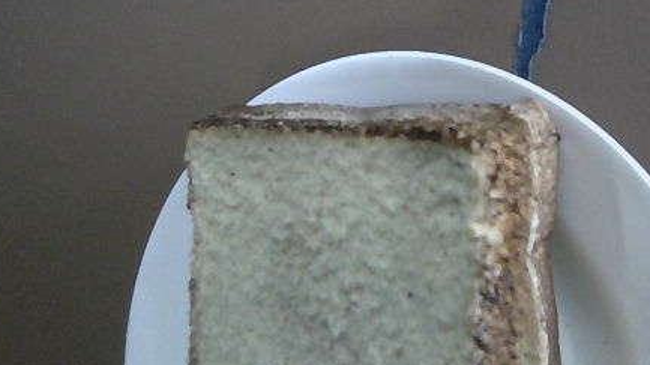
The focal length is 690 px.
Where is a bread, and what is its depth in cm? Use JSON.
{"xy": [371, 293], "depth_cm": 15.8}
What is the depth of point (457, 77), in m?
0.203
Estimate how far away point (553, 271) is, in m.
0.199
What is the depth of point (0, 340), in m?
0.323
